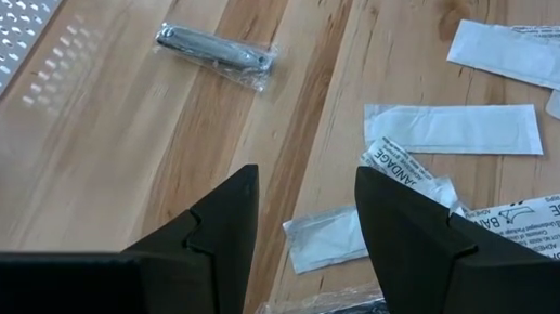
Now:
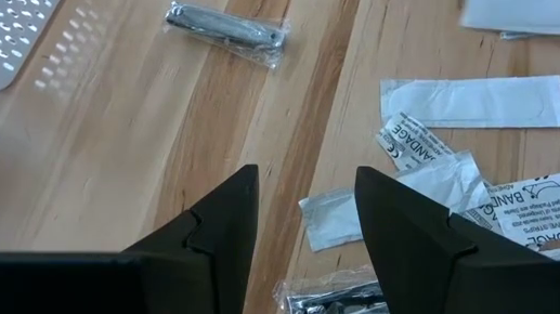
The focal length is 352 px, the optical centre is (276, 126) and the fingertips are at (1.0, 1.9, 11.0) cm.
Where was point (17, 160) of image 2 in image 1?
[1, 175]
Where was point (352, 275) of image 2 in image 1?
[334, 298]
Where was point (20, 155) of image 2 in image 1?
[4, 170]
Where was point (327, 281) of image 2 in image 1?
[310, 304]
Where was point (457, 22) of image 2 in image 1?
[442, 56]
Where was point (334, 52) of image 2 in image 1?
[320, 76]
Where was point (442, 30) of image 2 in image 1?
[423, 58]
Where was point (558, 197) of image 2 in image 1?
[532, 222]
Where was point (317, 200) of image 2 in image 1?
[302, 222]
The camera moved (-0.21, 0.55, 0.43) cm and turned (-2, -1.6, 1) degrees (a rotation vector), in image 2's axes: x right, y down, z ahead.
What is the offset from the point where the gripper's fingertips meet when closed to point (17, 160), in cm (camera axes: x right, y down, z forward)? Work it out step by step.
Match in image 1: (1, 175)
Lens distortion: small
With the camera's turn undone = (1, 175) rotated by (2, 1.6, -1) degrees = (18, 166)
Parallax in y = 166 − 160 = 6 px, too small to triangulate
Estimated depth ≈ 23.3 cm
Right of the camera ≈ -17.3 cm
Down from the camera ≈ 2.3 cm
Offset = (right, down, depth) − fingertips = (-17.3, 2.3, 23.3) − (1.0, 1.9, 11.0) = (-18.3, 0.4, 12.3) cm
Between the fingers? no
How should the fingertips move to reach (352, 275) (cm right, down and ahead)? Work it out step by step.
Match in image 1: (334, 298)
Lens distortion: small
With the camera's turn undone = (334, 298) rotated by (2, 1.6, -1) degrees = (346, 283)
Parallax in y = 283 − 275 = 8 px, too small to triangulate
Estimated depth ≈ 17.1 cm
Right of the camera = (x − centre x) × depth / focal length = (352 − 276) × 17.1 / 352 = 3.7 cm
Down from the camera = (y − centre y) × depth / focal length = (275 − 126) × 17.1 / 352 = 7.2 cm
Offset = (right, down, depth) − fingertips = (3.7, 7.2, 17.1) − (1.0, 1.9, 11.0) = (2.7, 5.3, 6.1) cm
Between the fingers? no
